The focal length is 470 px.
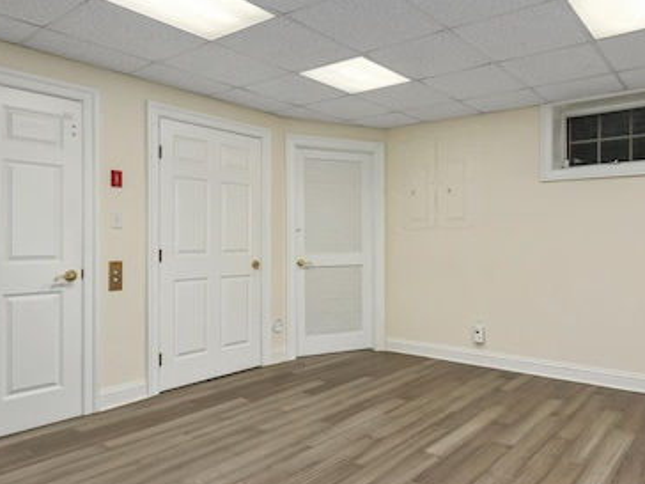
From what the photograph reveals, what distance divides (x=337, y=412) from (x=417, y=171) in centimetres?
274

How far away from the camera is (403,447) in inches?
107

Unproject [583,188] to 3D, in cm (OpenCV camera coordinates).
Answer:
(230, -47, 377)

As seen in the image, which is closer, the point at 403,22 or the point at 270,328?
the point at 403,22

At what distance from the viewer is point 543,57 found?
300cm

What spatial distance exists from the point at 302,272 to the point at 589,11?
3483mm

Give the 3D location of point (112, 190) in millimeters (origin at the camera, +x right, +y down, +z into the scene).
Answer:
(-1506, -377, 3844)

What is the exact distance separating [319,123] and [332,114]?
357mm

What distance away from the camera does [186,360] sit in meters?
4.22

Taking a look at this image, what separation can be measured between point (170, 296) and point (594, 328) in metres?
3.60

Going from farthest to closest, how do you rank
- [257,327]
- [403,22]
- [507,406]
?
[257,327] → [507,406] → [403,22]

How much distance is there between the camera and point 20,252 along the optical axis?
343cm

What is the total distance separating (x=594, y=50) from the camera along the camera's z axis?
9.31ft

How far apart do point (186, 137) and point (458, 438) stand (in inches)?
126

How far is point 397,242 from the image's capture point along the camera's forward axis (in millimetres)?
5201

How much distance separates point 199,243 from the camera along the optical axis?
4.32m

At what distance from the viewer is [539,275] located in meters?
4.05

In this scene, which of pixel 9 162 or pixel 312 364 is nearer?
pixel 9 162

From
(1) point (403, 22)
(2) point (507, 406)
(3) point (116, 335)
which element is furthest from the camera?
(3) point (116, 335)

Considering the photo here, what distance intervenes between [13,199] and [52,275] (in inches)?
21.2

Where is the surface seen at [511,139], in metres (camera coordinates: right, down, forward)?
(1.83, -0.99, 4.25)

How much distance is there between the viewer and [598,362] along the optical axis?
3.65 m

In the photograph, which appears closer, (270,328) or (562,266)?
(562,266)
